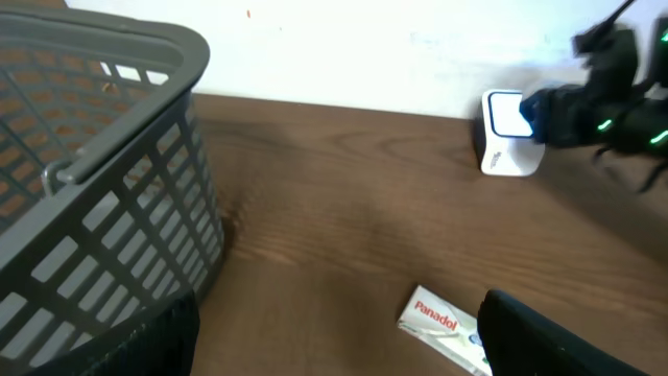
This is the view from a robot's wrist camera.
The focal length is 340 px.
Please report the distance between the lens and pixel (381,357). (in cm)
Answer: 36.8 cm
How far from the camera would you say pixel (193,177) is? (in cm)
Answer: 30.9 cm
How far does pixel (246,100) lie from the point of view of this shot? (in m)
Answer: 0.671 m
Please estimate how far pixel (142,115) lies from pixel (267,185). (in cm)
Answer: 32.4 cm
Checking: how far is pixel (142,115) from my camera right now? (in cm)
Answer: 20.6 cm
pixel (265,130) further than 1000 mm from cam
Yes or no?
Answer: no
